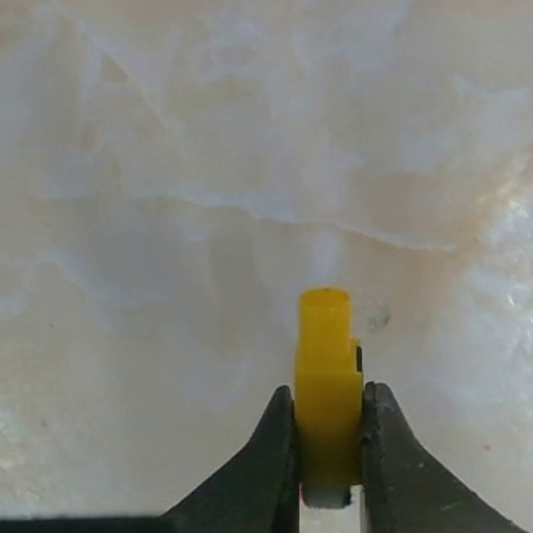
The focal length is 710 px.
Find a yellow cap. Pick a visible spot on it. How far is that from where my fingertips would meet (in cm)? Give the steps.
Where the fingertips would meet: at (337, 402), depth ≈ 14.9 cm
Yellow cap: at (328, 398), depth ≈ 12.0 cm
Ahead = object depth - fingertip depth = 12.0 - 14.9 = -2.9 cm
Right of the fingertips ≈ -0.2 cm
Down from the fingertips ≈ -0.4 cm
Distance = √(ahead² + right² + down²) = √((-2.9)² + (-0.2)² + (-0.4)²) = 2.9 cm
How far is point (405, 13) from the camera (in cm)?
15.1
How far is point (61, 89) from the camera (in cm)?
14.7
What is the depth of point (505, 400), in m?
0.170
